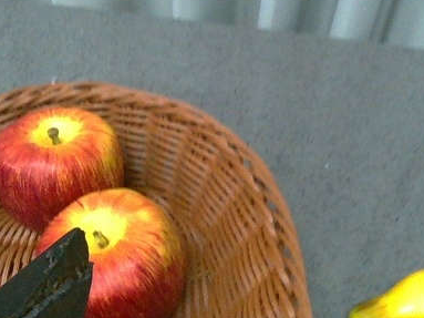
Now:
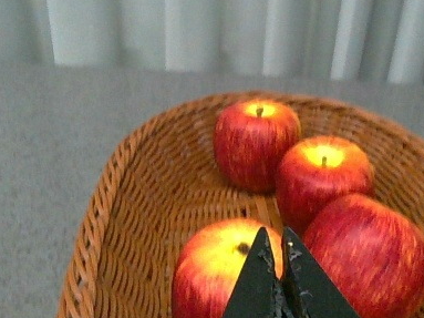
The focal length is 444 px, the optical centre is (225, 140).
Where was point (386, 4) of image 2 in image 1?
out of view
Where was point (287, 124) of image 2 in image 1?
[77, 161]
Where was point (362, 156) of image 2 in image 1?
[154, 239]
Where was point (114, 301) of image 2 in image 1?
out of view
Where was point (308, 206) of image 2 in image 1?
hidden
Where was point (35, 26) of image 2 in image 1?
out of view
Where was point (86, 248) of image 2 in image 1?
out of view
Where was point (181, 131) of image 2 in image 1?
out of view
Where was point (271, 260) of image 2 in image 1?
on the gripper
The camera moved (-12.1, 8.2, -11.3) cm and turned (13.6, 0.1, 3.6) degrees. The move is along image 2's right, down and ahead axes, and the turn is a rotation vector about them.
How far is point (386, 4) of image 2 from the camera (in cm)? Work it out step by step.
Same point in image 1: out of view, so can't triangulate
Estimated depth ~ 62.2 cm
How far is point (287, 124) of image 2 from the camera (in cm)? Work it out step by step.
Same point in image 1: (77, 161)
Lens distortion: small
With the camera's turn undone = (77, 161) rotated by (-13.6, -0.1, -3.6) degrees = (75, 280)
Shift in x = 75 - 287 = -212 px
Pixels from centre = 75 - 225 = -150 px
Depth = (focal length * move right - pixels from centre * move ahead) / shift = (444 * (-12.1) - (-150) * (-11.3)) / (-212) = (-5372.4 - 1695) / (-212) = -7067.4 / (-212) = 33.3 cm
